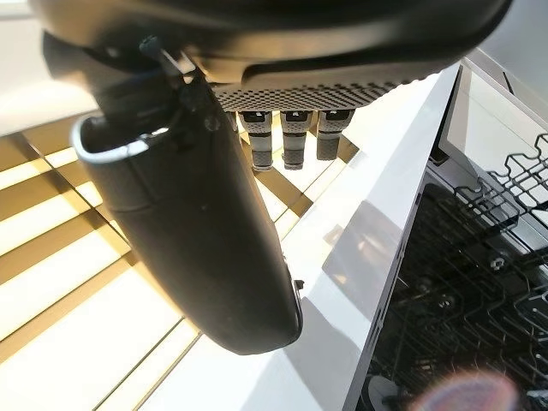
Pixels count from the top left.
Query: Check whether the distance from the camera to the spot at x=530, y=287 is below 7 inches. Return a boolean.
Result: False
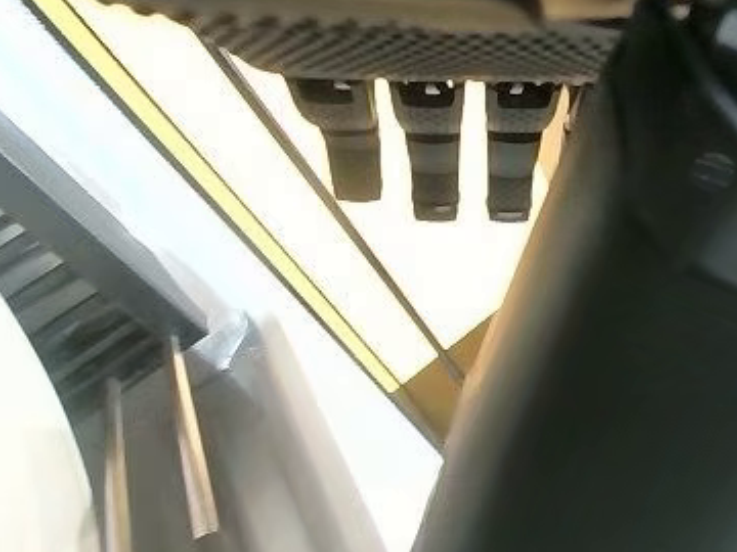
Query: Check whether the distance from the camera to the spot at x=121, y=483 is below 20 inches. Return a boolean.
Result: True
